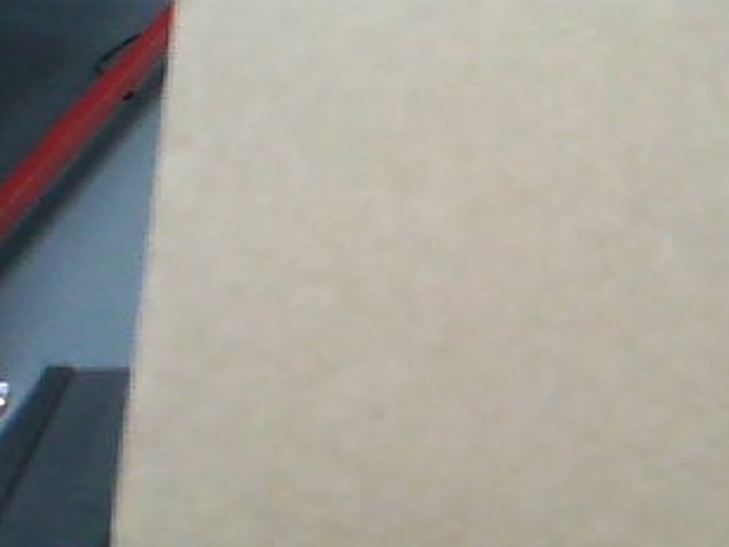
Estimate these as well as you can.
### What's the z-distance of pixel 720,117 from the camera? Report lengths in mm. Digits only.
80

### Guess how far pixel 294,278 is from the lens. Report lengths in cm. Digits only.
8.1

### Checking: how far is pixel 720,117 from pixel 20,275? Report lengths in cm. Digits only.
180.2

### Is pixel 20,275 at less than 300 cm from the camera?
Yes.

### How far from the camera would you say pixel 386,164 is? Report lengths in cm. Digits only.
8.1

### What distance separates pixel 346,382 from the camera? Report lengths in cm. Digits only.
8.1

